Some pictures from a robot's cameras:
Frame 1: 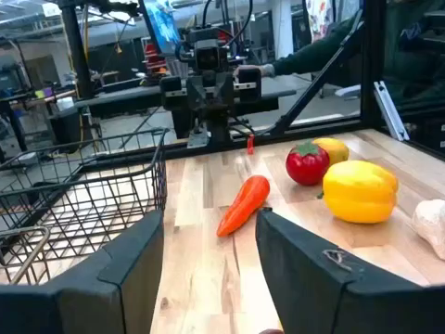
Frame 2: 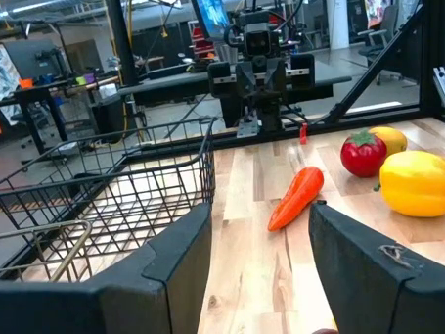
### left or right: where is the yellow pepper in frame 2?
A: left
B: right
B

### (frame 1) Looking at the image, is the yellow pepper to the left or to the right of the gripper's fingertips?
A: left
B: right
B

